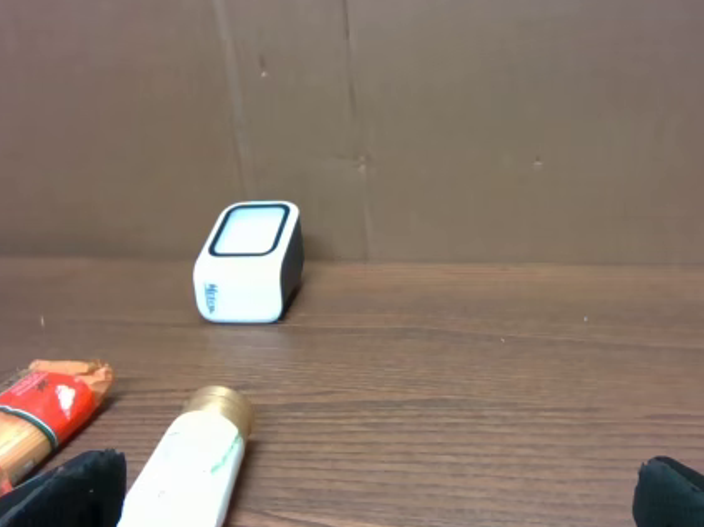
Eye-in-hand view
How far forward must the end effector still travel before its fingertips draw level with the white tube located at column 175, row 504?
5.6 inches or so.
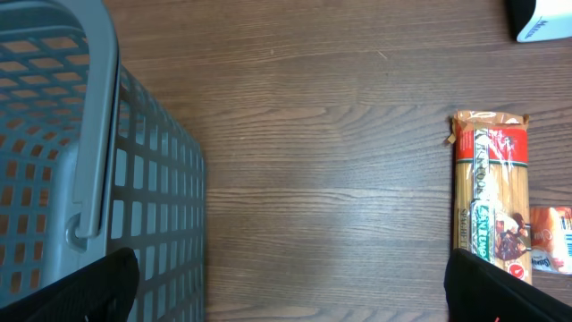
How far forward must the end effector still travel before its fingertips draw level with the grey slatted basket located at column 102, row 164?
2.7 inches or so.
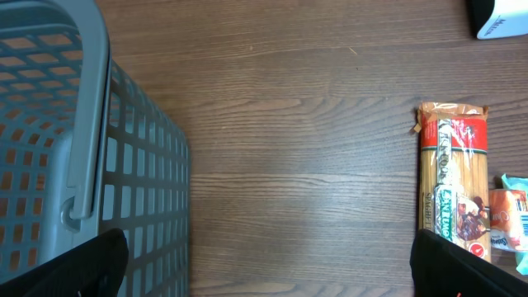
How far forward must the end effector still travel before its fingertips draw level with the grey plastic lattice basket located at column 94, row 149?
2.8 inches or so.
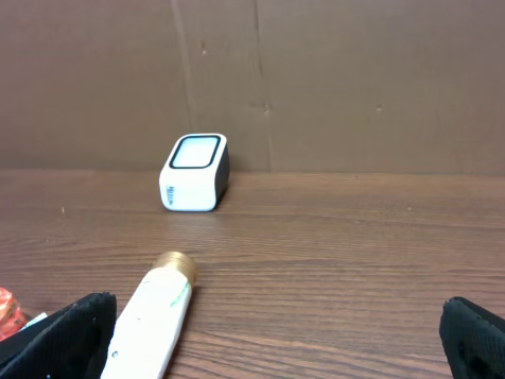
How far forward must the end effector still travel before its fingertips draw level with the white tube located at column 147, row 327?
5.6 inches or so.
